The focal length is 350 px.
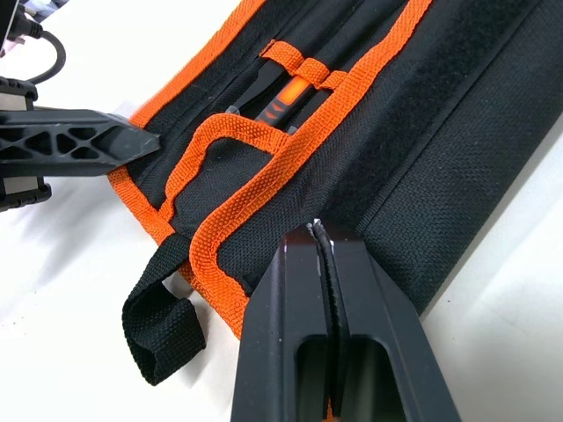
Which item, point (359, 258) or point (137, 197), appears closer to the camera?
point (359, 258)

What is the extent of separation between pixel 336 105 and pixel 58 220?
6.39 inches

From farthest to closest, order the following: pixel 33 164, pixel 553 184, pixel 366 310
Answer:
pixel 33 164 → pixel 553 184 → pixel 366 310

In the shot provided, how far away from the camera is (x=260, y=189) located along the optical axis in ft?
0.38

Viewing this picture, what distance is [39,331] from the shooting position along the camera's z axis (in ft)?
0.48

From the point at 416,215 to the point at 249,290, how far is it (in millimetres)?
54

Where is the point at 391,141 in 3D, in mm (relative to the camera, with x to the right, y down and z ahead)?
(35, -21, 108)

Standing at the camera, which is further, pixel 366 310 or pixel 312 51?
pixel 312 51

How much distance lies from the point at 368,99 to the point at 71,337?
0.15m

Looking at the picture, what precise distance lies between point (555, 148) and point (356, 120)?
0.06 m

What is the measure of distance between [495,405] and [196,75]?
16.5 cm

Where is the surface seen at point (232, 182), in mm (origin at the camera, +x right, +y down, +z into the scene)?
(-18, -10, 131)

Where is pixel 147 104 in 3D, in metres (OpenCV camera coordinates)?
(-0.063, -0.049, 0.162)

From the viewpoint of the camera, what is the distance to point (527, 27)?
0.11 metres

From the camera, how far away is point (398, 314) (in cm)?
6.3

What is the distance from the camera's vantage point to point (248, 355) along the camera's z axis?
0.06 m

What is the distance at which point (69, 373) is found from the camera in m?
0.13

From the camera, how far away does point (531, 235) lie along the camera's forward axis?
9.4 centimetres

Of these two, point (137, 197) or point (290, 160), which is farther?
point (137, 197)

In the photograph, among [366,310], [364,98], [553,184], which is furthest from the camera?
[364,98]

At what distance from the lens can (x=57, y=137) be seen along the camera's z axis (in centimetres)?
14.9

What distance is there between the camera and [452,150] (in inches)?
3.99

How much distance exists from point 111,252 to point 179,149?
5.6cm
